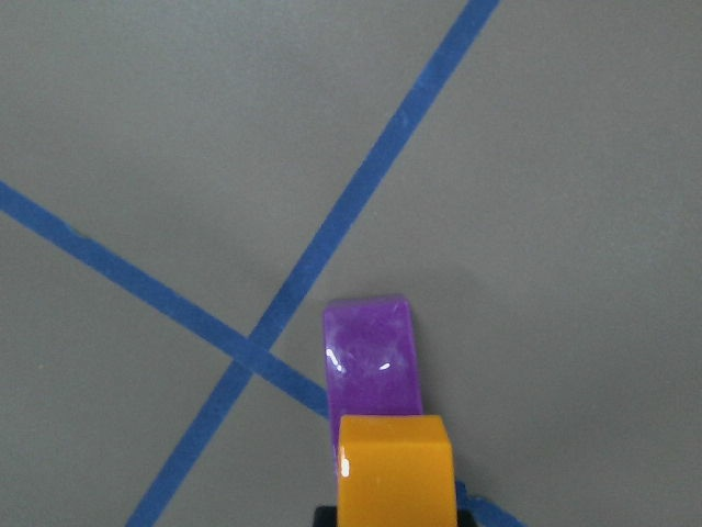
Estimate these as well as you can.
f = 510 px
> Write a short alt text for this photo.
An orange block partly covers a glossy purple block on a grey surface marked with crossing blue lines.
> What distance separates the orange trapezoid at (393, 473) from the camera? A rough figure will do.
13 cm
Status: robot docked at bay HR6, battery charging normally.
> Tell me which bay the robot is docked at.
The robot is docked at bay HR6.
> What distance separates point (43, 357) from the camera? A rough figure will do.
20 cm
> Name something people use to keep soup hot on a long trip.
A vacuum flask
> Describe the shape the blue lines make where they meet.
The blue lines cross to form an X shape.
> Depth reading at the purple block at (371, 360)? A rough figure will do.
17 cm
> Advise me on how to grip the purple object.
Grip it gently by its long sides.
